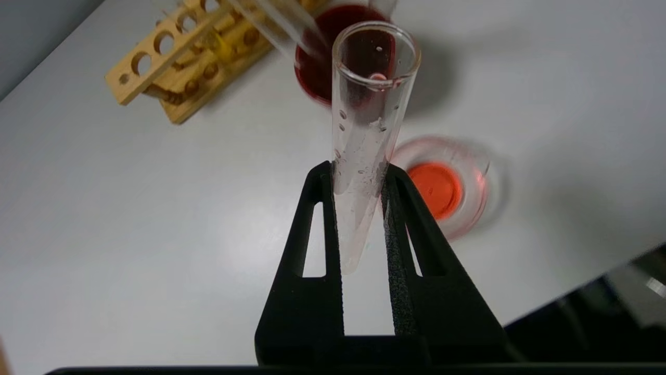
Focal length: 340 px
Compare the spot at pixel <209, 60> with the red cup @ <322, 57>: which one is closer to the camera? The red cup @ <322, 57> sits closer.
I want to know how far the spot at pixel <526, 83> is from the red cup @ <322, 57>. Just about 18.4 cm.
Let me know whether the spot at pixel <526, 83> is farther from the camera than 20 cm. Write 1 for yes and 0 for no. 1
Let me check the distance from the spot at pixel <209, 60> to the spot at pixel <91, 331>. Somewhere around 36.8 cm.
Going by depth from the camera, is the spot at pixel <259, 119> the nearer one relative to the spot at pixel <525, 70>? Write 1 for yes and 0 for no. 0
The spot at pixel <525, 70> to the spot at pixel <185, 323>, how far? I get 43.7 cm.
